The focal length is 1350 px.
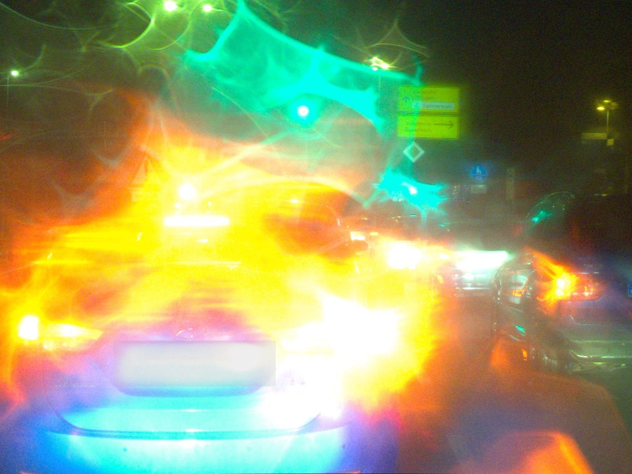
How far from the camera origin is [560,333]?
1065 centimetres

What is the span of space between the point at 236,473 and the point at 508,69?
44.9m

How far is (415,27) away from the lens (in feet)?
162

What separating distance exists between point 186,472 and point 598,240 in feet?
19.7

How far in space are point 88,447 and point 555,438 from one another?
477cm

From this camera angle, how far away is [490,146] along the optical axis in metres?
45.7

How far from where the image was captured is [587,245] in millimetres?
10604

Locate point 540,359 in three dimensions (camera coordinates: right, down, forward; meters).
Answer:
(1.75, 0.95, 10.53)

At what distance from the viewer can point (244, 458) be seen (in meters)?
5.41

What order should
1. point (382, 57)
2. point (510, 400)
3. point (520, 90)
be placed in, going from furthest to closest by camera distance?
point (382, 57) > point (520, 90) > point (510, 400)

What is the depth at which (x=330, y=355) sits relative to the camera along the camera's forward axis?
18.2 feet

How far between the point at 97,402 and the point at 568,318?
591 centimetres

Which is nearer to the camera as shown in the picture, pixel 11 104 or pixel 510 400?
pixel 510 400

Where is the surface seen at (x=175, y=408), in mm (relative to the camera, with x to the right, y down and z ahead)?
(-562, 683, 5447)

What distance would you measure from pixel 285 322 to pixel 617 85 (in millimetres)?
43336

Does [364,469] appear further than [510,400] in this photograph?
No

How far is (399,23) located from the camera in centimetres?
4934

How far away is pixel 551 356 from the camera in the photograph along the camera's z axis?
1084cm

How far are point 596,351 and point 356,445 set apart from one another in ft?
18.1

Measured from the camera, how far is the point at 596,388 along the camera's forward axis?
34.7 ft

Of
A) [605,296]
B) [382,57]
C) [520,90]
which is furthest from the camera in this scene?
[382,57]

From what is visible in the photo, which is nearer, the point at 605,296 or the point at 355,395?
the point at 355,395

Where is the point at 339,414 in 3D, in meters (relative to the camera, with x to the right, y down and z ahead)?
(0.09, 0.72, 5.49)
